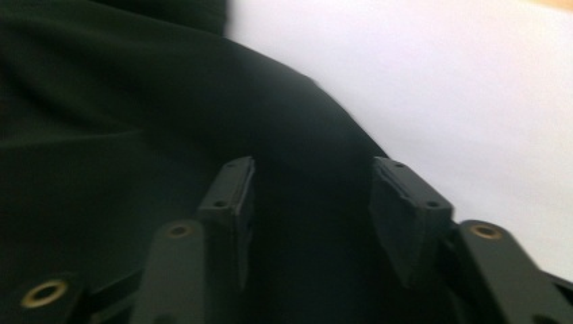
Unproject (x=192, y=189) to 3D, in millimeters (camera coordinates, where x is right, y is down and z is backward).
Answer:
(-52, 16, -162)

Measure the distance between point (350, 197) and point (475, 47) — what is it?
14.8 cm

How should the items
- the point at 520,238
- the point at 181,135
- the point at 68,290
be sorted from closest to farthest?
the point at 68,290, the point at 520,238, the point at 181,135

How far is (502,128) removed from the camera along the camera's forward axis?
16.6 cm

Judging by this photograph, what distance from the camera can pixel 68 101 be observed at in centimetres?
17.6

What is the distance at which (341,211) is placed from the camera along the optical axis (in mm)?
155

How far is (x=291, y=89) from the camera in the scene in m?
0.18

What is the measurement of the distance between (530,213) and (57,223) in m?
0.23

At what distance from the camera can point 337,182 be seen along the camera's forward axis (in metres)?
0.16

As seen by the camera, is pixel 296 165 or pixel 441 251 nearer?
pixel 441 251

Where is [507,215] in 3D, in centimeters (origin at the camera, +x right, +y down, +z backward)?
(10.5, 2.6, -13.8)

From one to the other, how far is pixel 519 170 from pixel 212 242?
6.32 inches

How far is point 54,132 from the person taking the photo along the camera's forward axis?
0.17 metres

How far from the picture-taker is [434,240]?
0.07 meters

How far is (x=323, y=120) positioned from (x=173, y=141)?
0.09 meters

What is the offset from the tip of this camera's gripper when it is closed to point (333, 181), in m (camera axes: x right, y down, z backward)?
(0.017, 0.004, -0.048)

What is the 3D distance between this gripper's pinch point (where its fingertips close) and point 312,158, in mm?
52

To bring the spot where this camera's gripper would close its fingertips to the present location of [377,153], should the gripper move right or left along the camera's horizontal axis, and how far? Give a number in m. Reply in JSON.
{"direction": "right", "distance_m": 0.040}

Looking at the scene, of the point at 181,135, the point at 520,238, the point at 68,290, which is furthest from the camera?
the point at 181,135

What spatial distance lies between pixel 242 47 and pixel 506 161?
0.17 metres

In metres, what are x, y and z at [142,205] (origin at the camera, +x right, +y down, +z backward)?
(-0.075, 0.023, -0.152)

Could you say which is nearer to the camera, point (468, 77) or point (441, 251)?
point (441, 251)

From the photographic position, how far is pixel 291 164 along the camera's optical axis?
166 millimetres

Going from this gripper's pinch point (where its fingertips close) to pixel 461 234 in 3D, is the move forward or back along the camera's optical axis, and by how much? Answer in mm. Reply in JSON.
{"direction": "back", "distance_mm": 46}

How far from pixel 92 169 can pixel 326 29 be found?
0.581 ft

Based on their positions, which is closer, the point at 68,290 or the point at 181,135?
the point at 68,290

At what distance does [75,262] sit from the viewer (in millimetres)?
128
